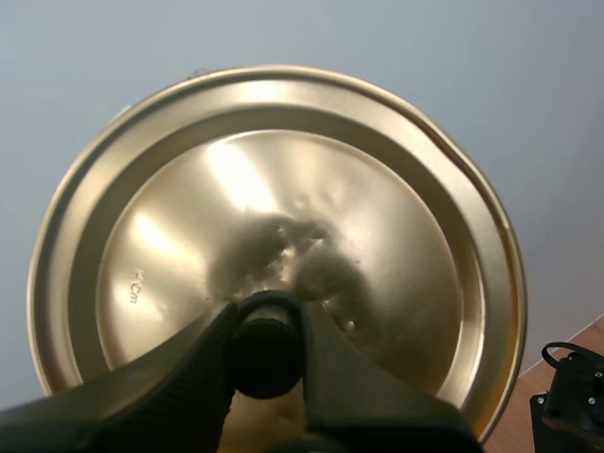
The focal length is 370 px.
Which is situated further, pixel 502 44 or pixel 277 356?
pixel 502 44

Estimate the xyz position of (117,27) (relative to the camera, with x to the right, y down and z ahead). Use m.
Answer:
(-0.148, -0.153, 0.281)

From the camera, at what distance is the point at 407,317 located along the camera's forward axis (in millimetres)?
150

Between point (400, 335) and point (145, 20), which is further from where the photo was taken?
point (145, 20)

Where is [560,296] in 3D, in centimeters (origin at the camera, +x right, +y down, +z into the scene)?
(35.8, 10.2, 51.8)

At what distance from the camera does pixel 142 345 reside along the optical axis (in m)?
0.153

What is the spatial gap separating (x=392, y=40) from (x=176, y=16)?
18.4 cm

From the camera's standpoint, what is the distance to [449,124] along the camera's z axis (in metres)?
0.372

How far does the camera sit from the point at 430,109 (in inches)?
14.21

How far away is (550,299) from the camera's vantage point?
516 mm

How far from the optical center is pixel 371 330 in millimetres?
150

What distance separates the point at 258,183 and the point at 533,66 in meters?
0.359

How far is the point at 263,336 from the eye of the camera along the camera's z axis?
4.23 inches

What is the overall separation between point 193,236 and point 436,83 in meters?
0.300

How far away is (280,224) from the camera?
14.9cm

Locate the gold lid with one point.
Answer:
(283, 208)

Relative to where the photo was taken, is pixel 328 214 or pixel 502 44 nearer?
pixel 328 214

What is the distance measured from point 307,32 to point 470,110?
7.23 inches
